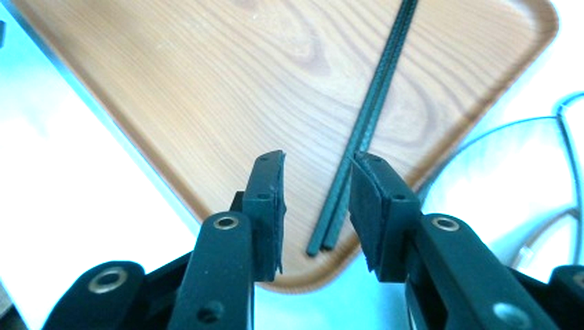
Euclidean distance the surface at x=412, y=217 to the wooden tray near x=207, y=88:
0.157m
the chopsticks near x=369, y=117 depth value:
0.182m
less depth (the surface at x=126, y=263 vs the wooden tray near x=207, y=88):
the surface at x=126, y=263
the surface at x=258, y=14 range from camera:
0.212m
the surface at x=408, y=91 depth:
0.188m
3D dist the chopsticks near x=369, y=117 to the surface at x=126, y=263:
0.154m
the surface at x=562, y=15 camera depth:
0.210m
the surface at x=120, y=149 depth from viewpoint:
0.180m
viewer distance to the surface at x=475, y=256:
0.058m
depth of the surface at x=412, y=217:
0.074m
